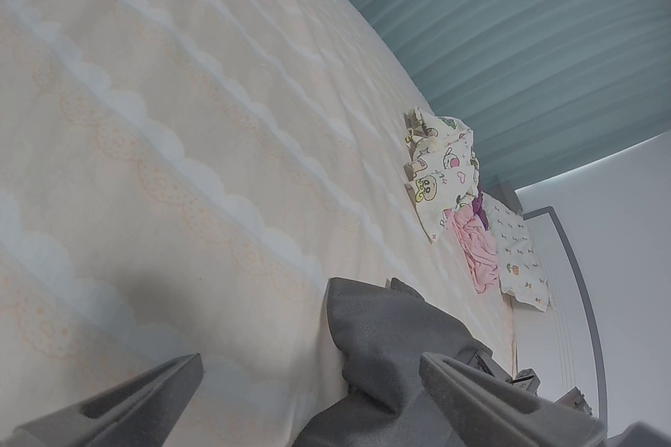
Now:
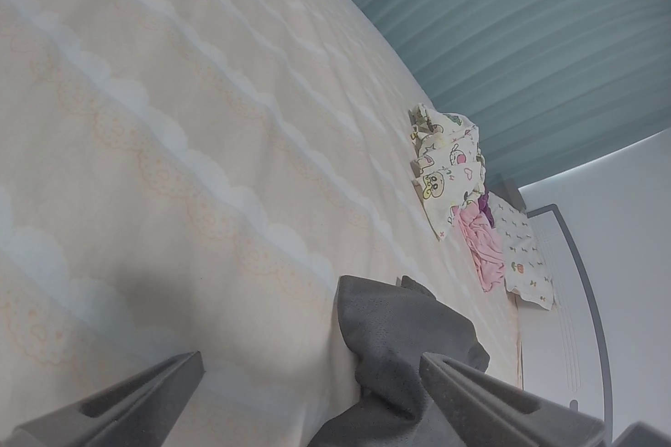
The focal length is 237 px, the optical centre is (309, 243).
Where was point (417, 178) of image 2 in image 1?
[410, 181]
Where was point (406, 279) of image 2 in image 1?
[395, 281]
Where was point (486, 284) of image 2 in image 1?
[480, 285]
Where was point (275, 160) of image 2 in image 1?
[268, 167]
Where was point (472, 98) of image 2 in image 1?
[470, 100]
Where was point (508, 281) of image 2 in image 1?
[502, 283]
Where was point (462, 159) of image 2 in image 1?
[455, 162]
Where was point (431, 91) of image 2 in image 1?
[429, 93]
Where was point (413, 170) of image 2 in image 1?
[406, 174]
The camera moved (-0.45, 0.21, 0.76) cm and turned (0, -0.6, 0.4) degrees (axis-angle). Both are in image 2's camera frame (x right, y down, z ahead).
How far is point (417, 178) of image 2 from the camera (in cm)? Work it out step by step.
Same point in image 1: (410, 181)
Lens distortion: too large to triangulate
Depth ≈ 31.3 cm
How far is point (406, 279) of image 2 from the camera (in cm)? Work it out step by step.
Same point in image 1: (395, 281)
Lens distortion: small
Corrected for the turn = (395, 281) rotated by (0, 0.6, -0.4) degrees = (398, 281)
Disparity in x = 398 − 406 = -8 px, too small to triangulate
Depth ≈ 20.2 cm
